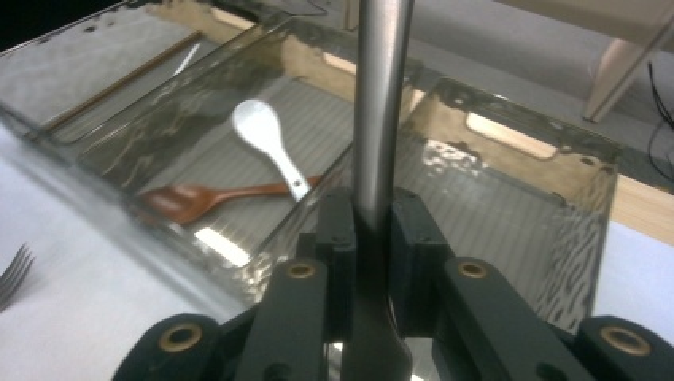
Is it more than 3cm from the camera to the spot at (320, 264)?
yes
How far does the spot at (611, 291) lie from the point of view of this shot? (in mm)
274
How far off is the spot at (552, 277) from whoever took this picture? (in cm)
26.4
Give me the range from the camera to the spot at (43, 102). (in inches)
13.9
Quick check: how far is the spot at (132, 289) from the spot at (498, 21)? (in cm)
220.1
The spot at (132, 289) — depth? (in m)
0.262
